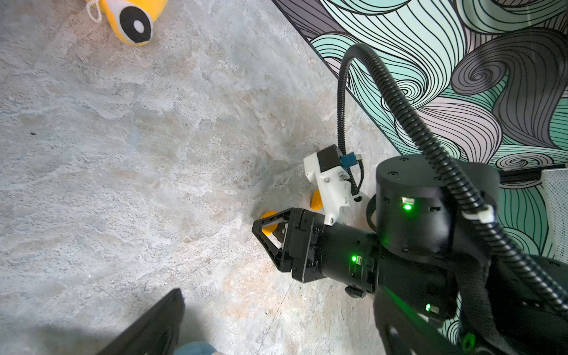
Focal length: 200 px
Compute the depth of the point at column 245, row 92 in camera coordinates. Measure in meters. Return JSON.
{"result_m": 0.315}

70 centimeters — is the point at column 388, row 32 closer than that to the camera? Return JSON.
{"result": true}

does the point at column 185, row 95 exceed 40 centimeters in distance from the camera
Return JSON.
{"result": false}

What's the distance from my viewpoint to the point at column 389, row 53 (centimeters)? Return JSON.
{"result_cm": 45.6}

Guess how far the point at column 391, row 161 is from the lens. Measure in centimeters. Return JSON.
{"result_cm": 16.4}

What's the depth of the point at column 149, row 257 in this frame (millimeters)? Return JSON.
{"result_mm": 210}

